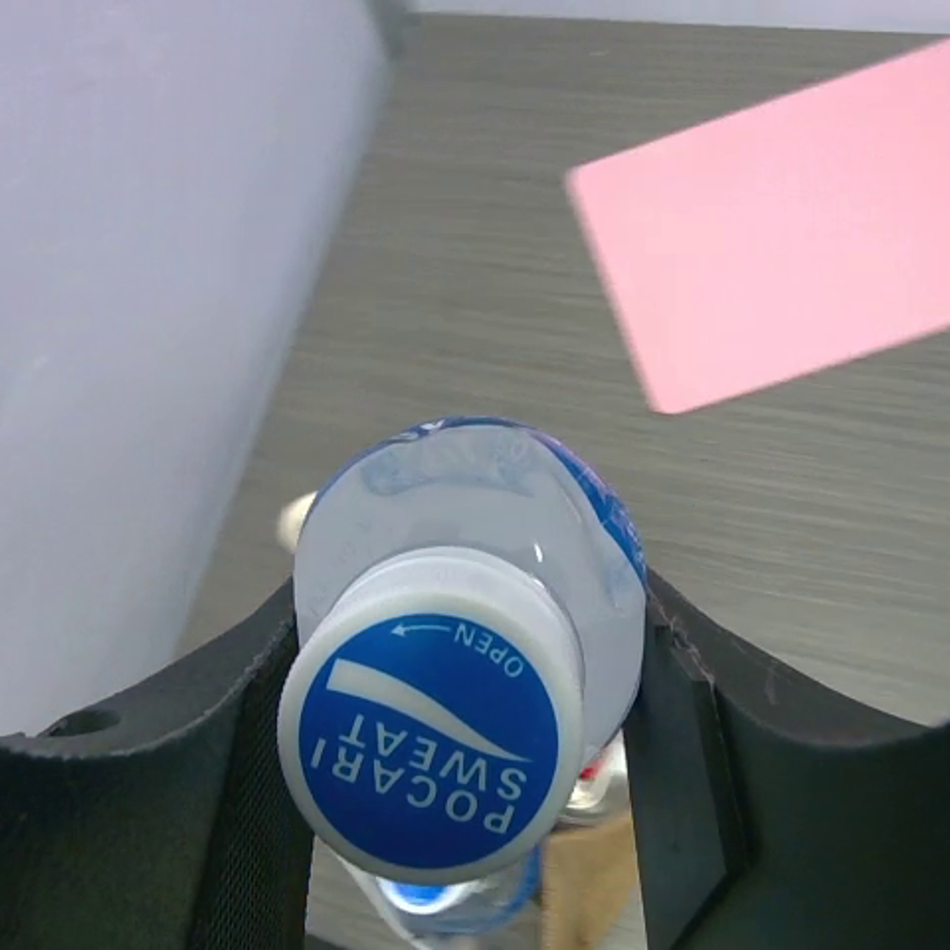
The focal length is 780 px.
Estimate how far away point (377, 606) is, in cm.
8.3
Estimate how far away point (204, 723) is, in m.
0.074
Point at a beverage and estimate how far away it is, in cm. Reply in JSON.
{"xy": [470, 563], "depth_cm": 9.0}
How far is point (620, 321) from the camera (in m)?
0.545
